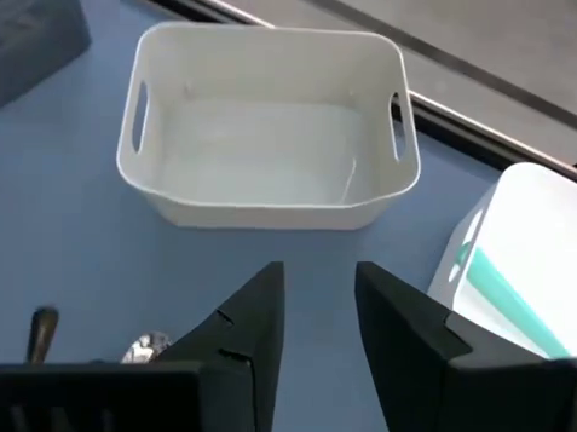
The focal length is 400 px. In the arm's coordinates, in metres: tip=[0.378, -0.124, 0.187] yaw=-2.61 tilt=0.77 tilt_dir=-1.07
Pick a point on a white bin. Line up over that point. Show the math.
White bin: at (271, 207)
Spot straight below the gripper: (302, 348)
Offset right in the picture ≈ -0.023 m
Offset up in the picture ≈ 0.082 m
Picture right, in the arm's axes = (cos(yaw), sin(yaw)) = (cos(-2.61), sin(-2.61)) = (-0.862, -0.507)
Picture up, in the arm's axes = (-sin(yaw), cos(yaw)) = (0.507, -0.862)
Move = offset right × picture right + offset up × picture up = -0.023 × (-0.862, -0.507) + 0.082 × (0.507, -0.862) = (0.061, -0.059) m
New position = tip + move = (0.378, -0.124) + (0.061, -0.059) = (0.439, -0.183) m
Length of the move = √(0.061² + (-0.059)²) = 0.085 m
Lined up to begin with (within 0.02 m)? 0.085 ≥ 0.02, so no
